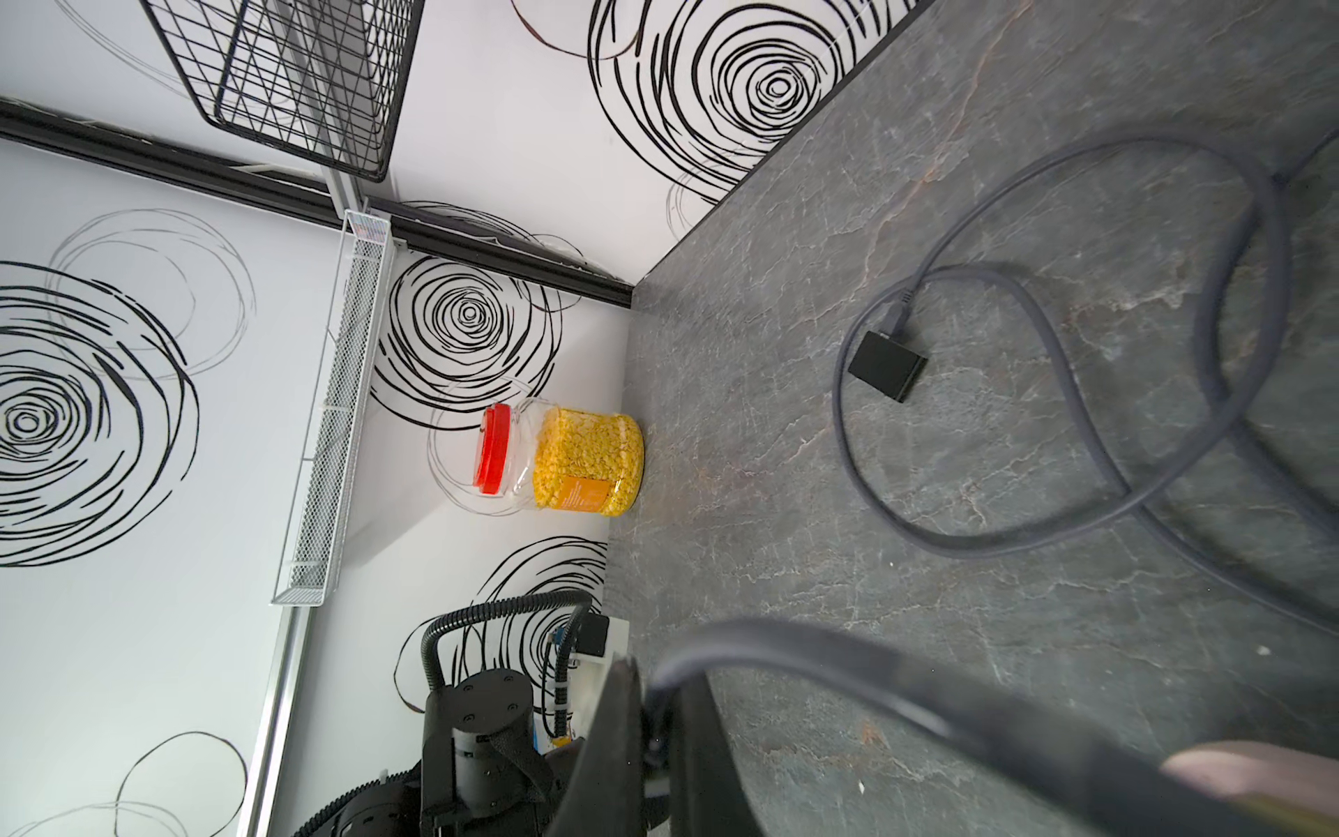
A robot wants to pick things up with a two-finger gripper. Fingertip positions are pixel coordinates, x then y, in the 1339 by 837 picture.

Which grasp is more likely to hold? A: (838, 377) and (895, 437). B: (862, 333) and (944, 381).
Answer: B

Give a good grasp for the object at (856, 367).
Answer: [[865, 314], [941, 396]]

